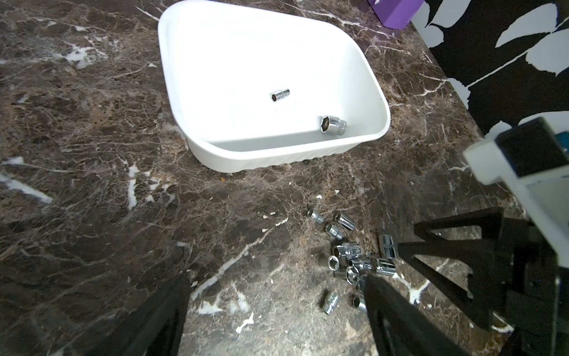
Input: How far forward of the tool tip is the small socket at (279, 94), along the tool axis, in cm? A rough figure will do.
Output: 22
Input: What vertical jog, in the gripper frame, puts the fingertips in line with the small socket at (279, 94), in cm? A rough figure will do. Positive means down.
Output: -6
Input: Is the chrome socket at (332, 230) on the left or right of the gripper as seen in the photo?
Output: right
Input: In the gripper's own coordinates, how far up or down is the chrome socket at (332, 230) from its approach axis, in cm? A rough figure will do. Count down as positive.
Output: 7
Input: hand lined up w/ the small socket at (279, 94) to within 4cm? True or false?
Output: false
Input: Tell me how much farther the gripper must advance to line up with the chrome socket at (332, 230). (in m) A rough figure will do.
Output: 0.12
